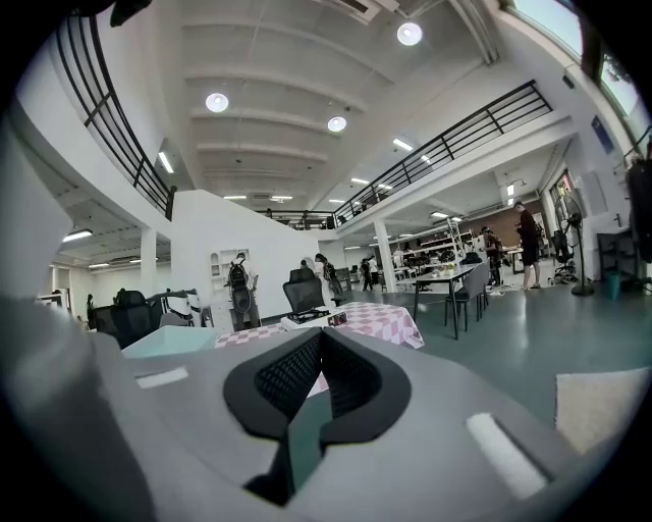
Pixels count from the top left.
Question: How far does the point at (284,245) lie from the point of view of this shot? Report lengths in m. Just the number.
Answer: 4.16

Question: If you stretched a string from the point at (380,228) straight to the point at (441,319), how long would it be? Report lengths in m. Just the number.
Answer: 3.11

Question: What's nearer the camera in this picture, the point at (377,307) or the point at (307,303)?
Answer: point at (377,307)

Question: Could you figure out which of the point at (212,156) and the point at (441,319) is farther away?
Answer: point at (212,156)

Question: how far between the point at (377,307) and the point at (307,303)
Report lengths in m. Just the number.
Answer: 1.04

